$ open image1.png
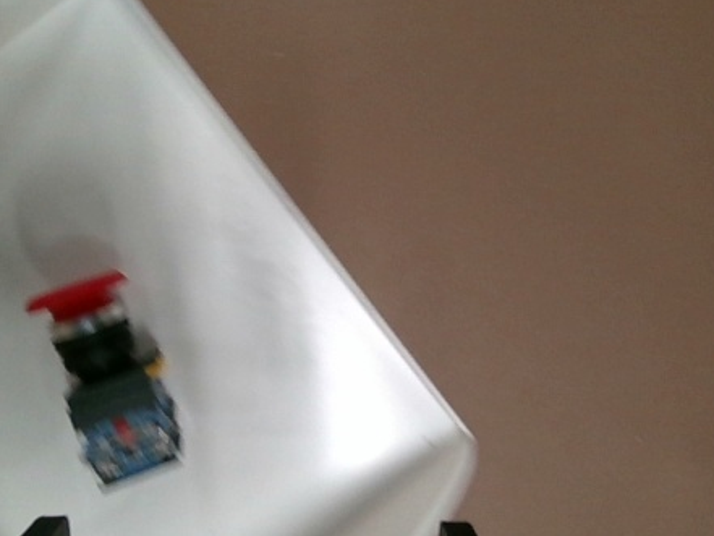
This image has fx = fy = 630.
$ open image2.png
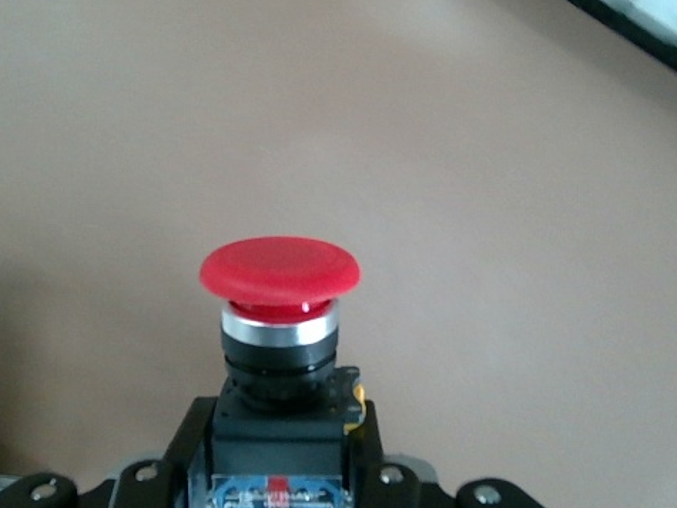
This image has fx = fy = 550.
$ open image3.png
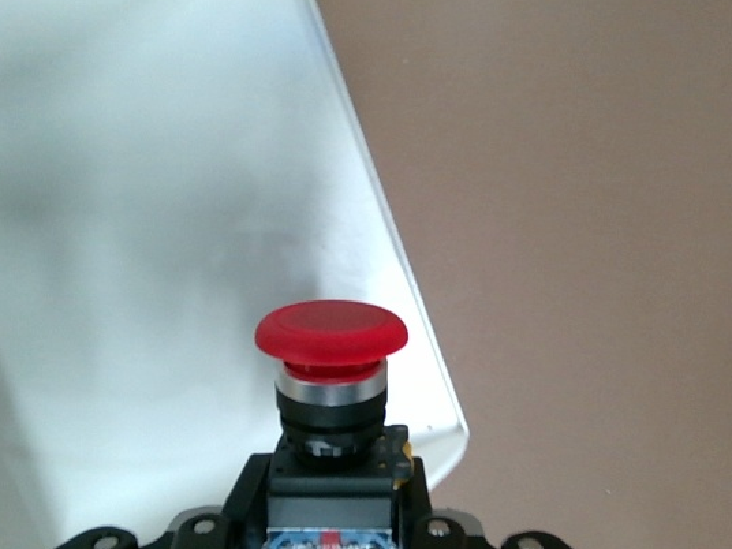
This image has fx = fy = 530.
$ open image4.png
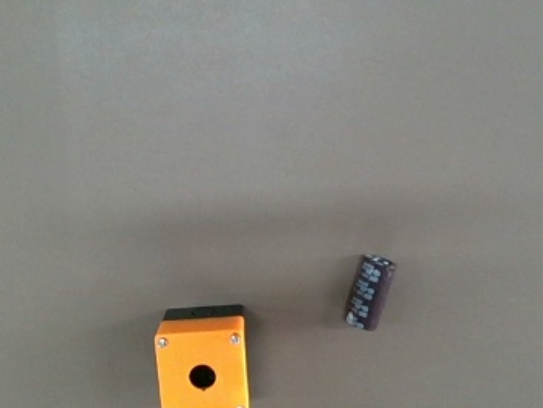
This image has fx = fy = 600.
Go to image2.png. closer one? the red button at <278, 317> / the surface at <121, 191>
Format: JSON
{"answer": "red button at <278, 317>"}
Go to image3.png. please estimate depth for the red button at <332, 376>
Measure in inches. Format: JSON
{"answer_in": 5.1}
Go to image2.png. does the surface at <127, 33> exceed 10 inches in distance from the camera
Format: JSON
{"answer": true}
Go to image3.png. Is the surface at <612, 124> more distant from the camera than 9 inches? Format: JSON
{"answer": true}
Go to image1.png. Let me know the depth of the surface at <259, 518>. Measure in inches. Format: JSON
{"answer_in": 11.3}
